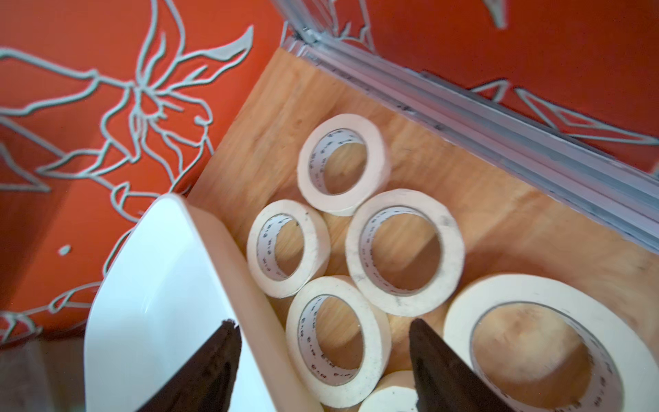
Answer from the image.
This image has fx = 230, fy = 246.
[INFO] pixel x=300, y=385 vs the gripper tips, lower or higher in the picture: lower
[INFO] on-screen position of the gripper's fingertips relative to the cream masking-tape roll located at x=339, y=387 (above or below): above
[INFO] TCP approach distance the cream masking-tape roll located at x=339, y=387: 67 millimeters
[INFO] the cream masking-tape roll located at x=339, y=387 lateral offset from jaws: right 16 millimeters
